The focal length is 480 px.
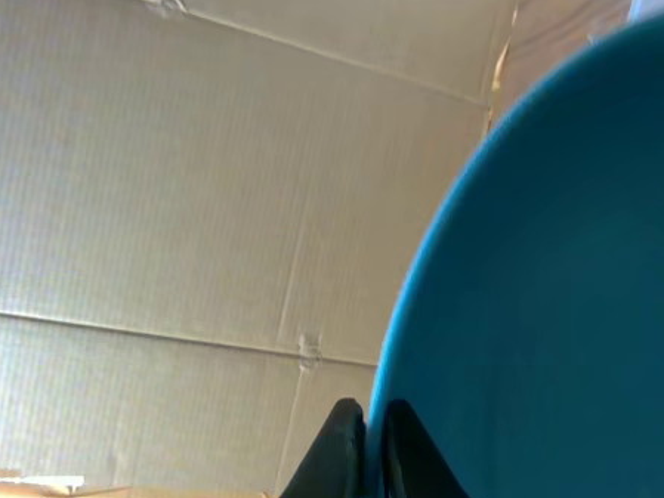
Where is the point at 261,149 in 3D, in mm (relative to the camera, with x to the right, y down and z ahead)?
(-84, -120, 591)

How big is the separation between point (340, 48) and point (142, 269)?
1.179 feet

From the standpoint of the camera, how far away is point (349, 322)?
63.9 centimetres

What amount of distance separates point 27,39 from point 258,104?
9.48 inches

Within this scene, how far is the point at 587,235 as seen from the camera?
136 mm

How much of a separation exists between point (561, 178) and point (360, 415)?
0.088 metres

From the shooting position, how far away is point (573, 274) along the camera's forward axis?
0.138 meters

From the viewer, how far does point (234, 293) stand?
604 millimetres

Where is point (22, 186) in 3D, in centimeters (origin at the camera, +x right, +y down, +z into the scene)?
(-33.1, -6.7, 54.4)

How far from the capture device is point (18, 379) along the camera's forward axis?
568 mm

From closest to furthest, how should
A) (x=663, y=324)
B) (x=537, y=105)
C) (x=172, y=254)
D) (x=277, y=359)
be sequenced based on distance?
(x=537, y=105) < (x=663, y=324) < (x=172, y=254) < (x=277, y=359)

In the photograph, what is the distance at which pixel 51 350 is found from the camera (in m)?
0.571

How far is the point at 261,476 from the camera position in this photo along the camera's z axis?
0.642 metres

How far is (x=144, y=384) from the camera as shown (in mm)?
596

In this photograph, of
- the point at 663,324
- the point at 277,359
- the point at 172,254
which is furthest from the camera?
the point at 277,359

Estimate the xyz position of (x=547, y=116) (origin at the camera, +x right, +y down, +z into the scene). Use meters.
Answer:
(0.056, -0.035, 0.120)

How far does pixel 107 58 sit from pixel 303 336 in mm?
392

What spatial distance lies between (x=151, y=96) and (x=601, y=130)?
53.1 centimetres

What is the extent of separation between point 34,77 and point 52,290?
9.05 inches

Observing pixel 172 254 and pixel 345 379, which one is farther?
pixel 345 379

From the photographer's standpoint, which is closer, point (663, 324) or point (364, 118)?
point (663, 324)

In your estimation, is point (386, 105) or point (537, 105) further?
point (386, 105)

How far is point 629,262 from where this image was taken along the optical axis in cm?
14.1
